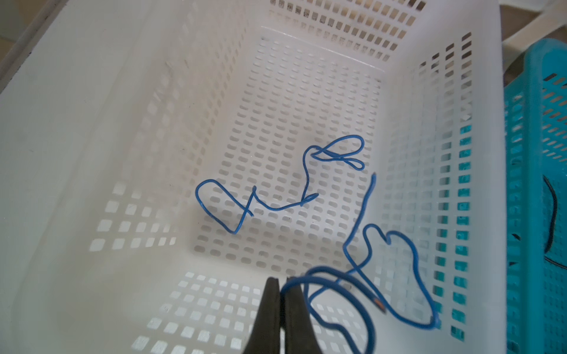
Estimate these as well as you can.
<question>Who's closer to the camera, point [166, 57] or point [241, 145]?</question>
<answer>point [166, 57]</answer>
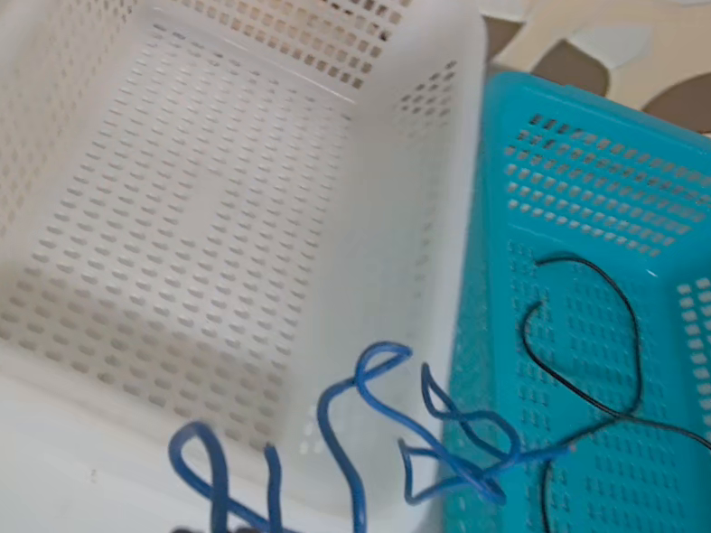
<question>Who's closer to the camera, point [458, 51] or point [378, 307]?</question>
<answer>point [378, 307]</answer>
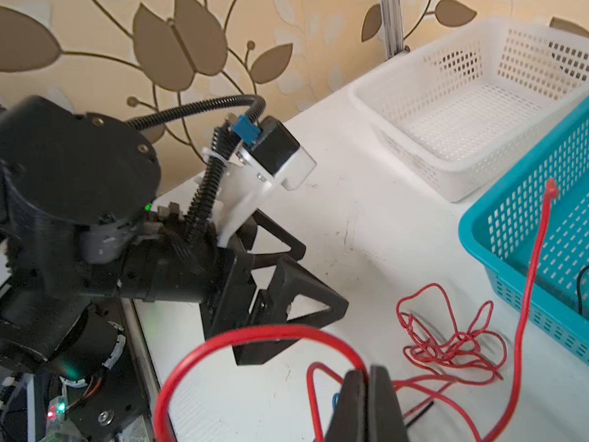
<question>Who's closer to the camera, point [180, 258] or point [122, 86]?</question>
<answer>point [180, 258]</answer>
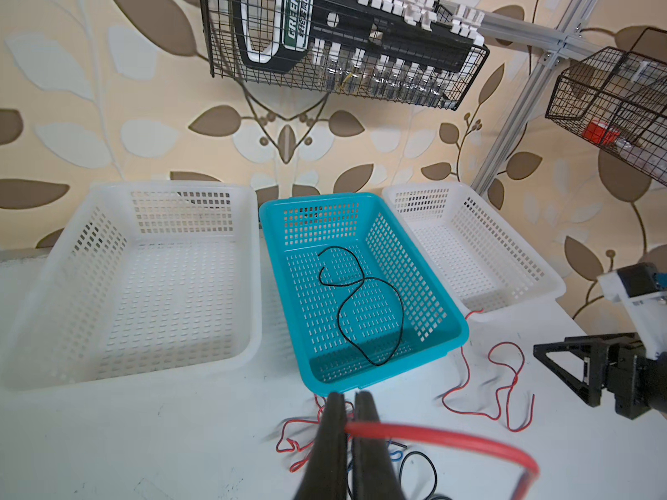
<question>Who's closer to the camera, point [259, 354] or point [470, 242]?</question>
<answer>point [259, 354]</answer>
